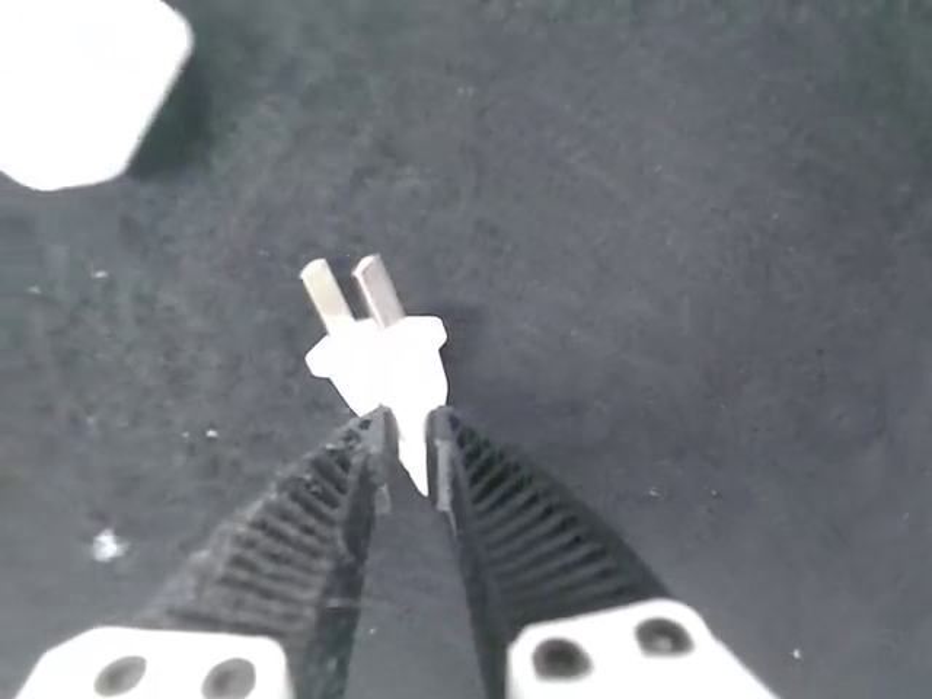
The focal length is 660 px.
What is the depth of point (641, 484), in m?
0.14
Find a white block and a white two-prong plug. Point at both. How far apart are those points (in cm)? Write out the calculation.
White block: pixel (80, 80), depth ≈ 8.9 cm
White two-prong plug: pixel (376, 357), depth ≈ 11.7 cm
Offset across the image ≈ 5.3 cm
Depth offset = 11.7 − 8.9 = 2.8 cm
Total distance = √(offset across the image² + depth offset²) = √(5.3² + 2.8²) = 6.0 cm
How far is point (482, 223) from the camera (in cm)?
11.5
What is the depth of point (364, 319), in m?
0.12
